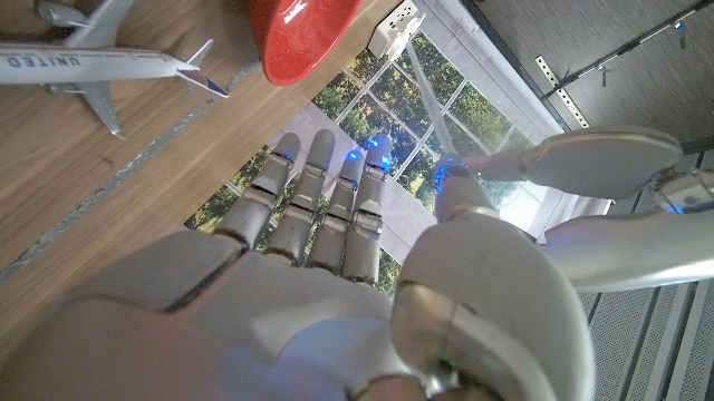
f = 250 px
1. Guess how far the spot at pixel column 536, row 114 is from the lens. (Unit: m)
0.769 meters
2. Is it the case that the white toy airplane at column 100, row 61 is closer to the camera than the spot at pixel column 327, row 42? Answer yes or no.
yes
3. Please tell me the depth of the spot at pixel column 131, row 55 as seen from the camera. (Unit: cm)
16.7 centimeters
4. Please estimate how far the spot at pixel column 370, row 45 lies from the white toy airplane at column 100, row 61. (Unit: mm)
624 millimeters
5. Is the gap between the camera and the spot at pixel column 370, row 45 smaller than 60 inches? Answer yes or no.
yes
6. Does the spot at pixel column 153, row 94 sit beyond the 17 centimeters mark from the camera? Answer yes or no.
yes
